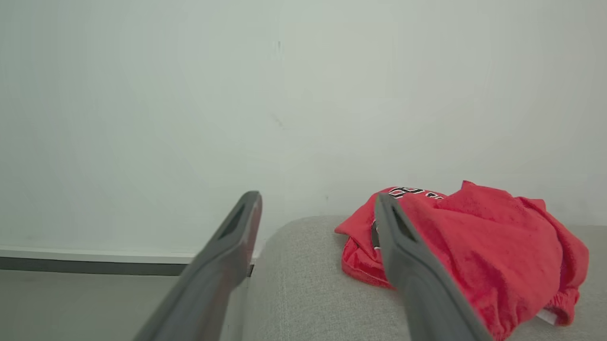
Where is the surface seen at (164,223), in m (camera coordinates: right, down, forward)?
(-0.341, 0.130, 0.710)

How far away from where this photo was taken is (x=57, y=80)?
22.49 inches

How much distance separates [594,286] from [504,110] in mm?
507

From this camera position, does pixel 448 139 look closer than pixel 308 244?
No

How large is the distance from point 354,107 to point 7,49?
67.6 centimetres

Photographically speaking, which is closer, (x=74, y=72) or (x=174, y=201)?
(x=74, y=72)

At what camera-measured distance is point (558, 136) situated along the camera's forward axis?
0.74 meters

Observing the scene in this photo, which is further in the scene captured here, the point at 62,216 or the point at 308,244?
the point at 62,216

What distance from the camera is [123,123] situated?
0.61 m

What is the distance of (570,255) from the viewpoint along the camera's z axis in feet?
0.85

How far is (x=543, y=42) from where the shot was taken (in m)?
0.64

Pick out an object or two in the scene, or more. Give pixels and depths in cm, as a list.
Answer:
- seat (310, 301): 31.4 cm
- clothing (475, 237): 26.1 cm

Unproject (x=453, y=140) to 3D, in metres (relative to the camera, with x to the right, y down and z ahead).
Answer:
(0.376, -0.076, 0.712)

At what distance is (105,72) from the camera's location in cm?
57.7

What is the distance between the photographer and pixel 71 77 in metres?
0.57

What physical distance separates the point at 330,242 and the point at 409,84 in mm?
434

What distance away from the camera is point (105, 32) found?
1.810 feet

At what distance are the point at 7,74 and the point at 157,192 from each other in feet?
1.14
